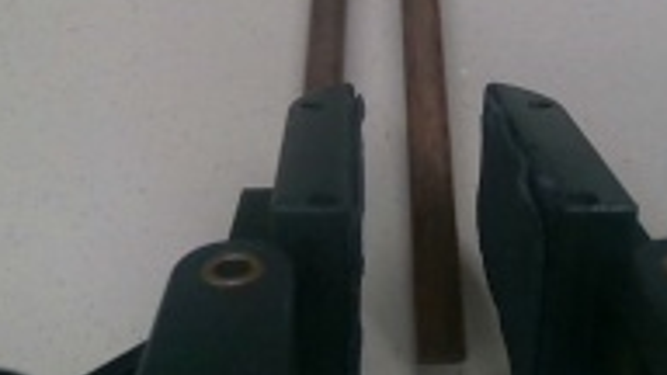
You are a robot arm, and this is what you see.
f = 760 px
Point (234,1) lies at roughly 14.5 centimeters from the camera.
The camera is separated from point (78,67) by 14.3 centimeters.
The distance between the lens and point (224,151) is 13.3 centimeters.
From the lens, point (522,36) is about 13.4 centimeters away.
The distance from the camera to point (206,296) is 6.7 centimeters.
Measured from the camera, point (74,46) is 14.5 centimeters away.
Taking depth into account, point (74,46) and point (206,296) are 9.5 centimeters apart.
